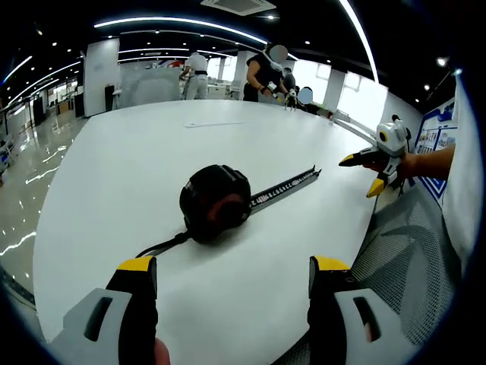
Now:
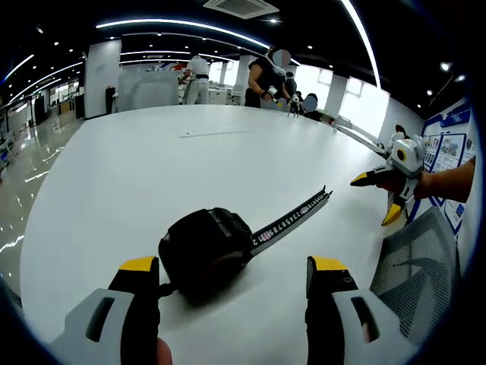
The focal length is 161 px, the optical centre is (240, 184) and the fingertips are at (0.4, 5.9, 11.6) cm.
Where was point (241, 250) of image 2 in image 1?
[242, 197]
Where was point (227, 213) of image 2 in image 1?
[231, 169]
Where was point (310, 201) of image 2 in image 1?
[300, 176]
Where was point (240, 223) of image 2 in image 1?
[241, 176]
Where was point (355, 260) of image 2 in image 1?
[343, 229]
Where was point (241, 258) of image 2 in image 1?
[243, 205]
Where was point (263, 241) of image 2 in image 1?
[260, 202]
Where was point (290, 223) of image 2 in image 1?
[283, 191]
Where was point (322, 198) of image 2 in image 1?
[312, 175]
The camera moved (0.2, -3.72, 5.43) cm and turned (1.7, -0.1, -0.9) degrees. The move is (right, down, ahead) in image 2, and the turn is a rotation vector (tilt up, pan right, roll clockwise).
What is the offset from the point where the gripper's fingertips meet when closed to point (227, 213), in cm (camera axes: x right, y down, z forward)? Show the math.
In image 1: (231, 169)
Lens distortion: small
With the camera's turn undone = (231, 169) rotated by (-1.7, 0.1, 0.9) degrees = (232, 174)
Shift in y = 174 − 213 = -39 px
Pixels from centre = 174 − 184 = -10 px
Depth = (focal length × move down − pixels from centre × move ahead) / shift = (161 × (-3.72) − (-10) × 5.43) / (-39) = (-598.92 − (-54.3)) / (-39) = -544.62 / (-39) = 14.0 cm
Right of the camera = (x − centre x) × depth / focal length = (227 − 240) × 14.0 / 161 = -1.1 cm
Down from the camera = (y − centre y) × depth / focal length = (213 − 184) × 14.0 / 161 = 2.5 cm
From the fingertips = (right, down, depth) − fingertips = (-1.1, 2.5, 14.0) − (0.4, 5.9, 11.6) = (-1.5, -3.4, 2.4) cm
Would the fingertips close on that exact spot? no
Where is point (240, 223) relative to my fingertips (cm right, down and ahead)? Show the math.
In image 1: (241, 176)
Lens distortion: small
With the camera's turn undone = (241, 176) rotated by (-1.7, 0.1, 0.9) degrees = (241, 181)
Shift in y = 181 − 223 = -42 px
Pixels from centre = 181 − 184 = -3 px
Depth = (focal length × move down − pixels from centre × move ahead) / shift = (161 × (-3.72) − (-3) × 5.43) / (-42) = (-598.92 − (-16.29)) / (-42) = -582.63 / (-42) = 13.9 cm
Right of the camera = (x − centre x) × depth / focal length = (240 − 240) × 13.9 / 161 = 0.0 cm
Down from the camera = (y − centre y) × depth / focal length = (223 − 184) × 13.9 / 161 = 3.4 cm
From the fingertips = (right, down, depth) − fingertips = (0.0, 3.4, 13.9) − (0.4, 5.9, 11.6) = (-0.4, -2.5, 2.3) cm
Would the fingertips close on that exact spot? no
